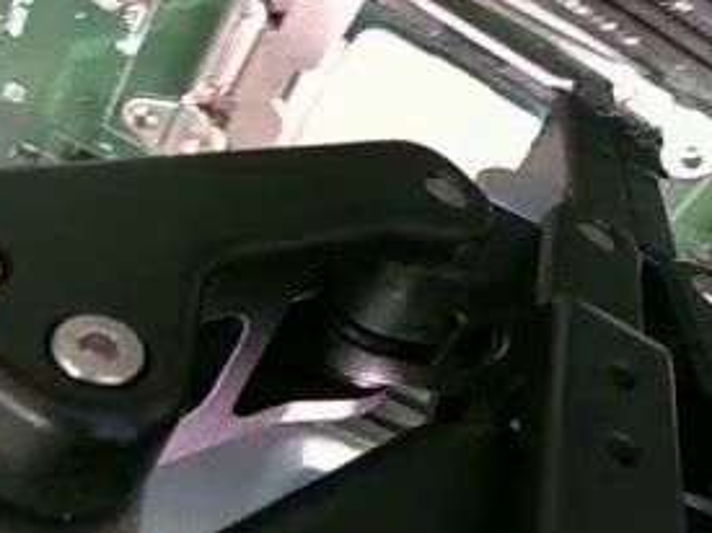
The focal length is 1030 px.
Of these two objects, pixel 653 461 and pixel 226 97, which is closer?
pixel 653 461

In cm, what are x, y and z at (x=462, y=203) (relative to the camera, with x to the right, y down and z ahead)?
(1.2, -0.7, 11.1)

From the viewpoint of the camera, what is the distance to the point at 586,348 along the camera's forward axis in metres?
0.090

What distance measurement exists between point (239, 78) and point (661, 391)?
12.7 cm

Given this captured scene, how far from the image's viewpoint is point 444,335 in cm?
11.0

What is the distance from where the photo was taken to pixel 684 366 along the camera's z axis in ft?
0.346

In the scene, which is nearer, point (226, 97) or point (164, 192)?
point (164, 192)

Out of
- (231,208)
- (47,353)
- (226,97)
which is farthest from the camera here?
(226,97)

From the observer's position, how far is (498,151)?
19.2 cm

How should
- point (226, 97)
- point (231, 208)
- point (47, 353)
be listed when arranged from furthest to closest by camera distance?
point (226, 97) → point (231, 208) → point (47, 353)

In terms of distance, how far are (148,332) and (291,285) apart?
2.2 centimetres

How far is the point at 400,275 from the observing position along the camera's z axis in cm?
10.6

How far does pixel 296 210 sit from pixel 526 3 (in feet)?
0.314

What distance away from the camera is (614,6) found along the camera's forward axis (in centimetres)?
17.4

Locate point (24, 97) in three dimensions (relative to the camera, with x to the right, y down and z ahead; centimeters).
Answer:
(-6.6, -3.5, 21.9)

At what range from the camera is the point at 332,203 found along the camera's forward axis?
102 mm

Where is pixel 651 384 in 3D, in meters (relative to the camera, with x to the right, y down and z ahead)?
(0.026, 0.011, 0.089)

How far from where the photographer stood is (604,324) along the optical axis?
0.095 m

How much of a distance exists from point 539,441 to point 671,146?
0.126 metres

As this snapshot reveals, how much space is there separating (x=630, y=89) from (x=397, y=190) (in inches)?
3.61

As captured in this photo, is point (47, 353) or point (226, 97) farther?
point (226, 97)

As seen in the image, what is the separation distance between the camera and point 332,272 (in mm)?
103

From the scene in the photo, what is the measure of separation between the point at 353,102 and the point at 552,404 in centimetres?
11.9
